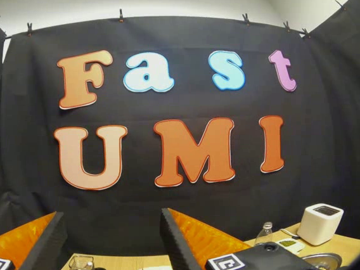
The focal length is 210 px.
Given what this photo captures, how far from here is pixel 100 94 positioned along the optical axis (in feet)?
2.75

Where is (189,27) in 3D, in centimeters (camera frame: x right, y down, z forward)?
(10.3, -65.8, 98.9)

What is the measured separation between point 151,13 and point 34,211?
1.38m

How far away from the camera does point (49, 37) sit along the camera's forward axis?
33.72 inches

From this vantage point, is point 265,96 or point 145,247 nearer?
point 145,247

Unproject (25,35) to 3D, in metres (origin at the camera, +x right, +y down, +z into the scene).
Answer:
(-0.867, -0.699, 0.809)

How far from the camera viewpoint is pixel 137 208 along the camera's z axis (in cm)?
78.1

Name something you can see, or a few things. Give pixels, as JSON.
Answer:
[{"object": "small square black-and-white marker", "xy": [226, 264]}]

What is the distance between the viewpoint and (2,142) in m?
0.65

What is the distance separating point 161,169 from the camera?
2.686 ft

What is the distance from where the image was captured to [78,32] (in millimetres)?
894

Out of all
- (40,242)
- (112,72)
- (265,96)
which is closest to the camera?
(40,242)

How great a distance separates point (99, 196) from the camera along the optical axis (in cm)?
76.3

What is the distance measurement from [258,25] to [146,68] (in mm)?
851

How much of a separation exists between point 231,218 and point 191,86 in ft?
2.31

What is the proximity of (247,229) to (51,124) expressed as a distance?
109.3 centimetres

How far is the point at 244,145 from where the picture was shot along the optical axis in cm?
90.0
